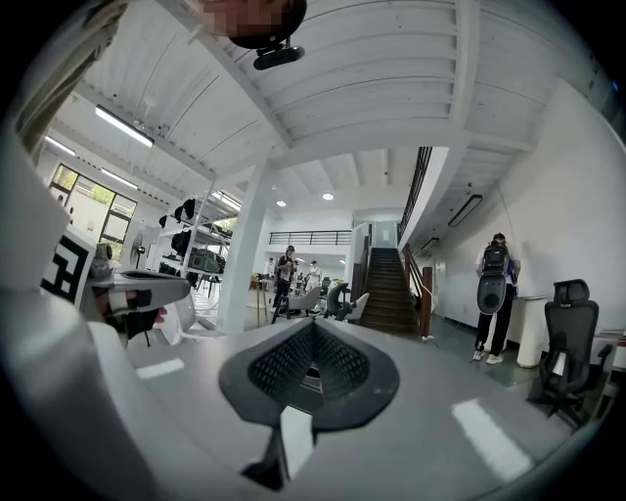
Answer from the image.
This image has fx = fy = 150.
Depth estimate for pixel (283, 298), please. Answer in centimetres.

Roughly 146.4 centimetres from the viewpoint.

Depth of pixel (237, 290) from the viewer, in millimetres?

Pixel (237, 290) sits about 1451 millimetres away.

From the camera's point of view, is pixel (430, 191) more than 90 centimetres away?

Yes

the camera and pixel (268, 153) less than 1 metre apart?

No

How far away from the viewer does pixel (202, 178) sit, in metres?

It's 2.330 metres away.

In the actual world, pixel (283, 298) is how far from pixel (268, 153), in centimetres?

Around 194.4 centimetres.

